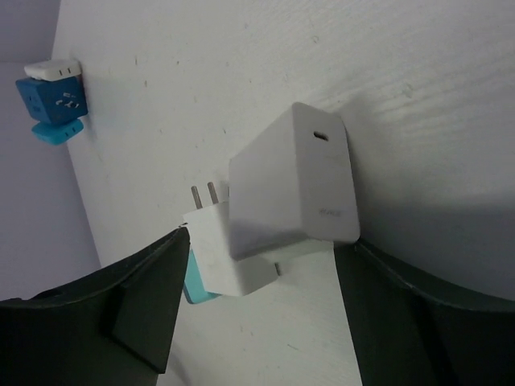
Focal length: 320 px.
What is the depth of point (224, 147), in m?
0.213
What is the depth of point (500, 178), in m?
0.096
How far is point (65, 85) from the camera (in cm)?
45.4
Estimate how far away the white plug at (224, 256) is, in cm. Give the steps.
True size ≈ 6.2 cm
Endpoints: (191, 212), (250, 292)
Size in the image = √((250 - 191)² + (292 - 212)²) = 99 px
Depth = focal length × true size / size in the image = 320 × 6.2 / 99 = 20.0 cm
